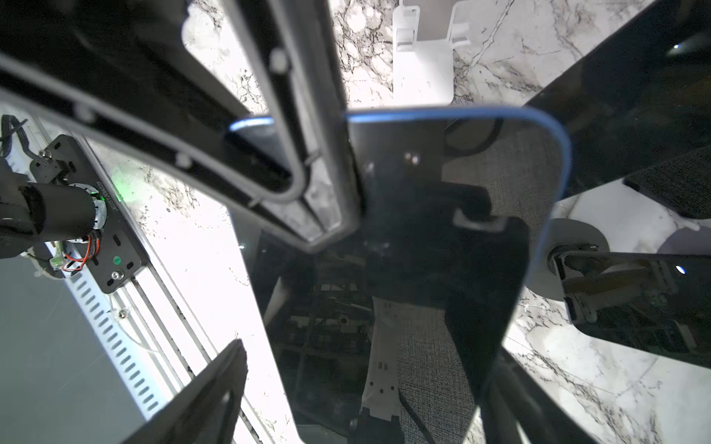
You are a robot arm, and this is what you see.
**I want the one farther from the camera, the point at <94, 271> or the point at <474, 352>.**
The point at <94, 271>

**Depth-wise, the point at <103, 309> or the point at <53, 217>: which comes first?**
The point at <53, 217>

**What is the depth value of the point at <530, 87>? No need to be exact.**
27 centimeters

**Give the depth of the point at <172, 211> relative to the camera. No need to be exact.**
32 centimeters

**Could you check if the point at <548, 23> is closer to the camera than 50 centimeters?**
Yes

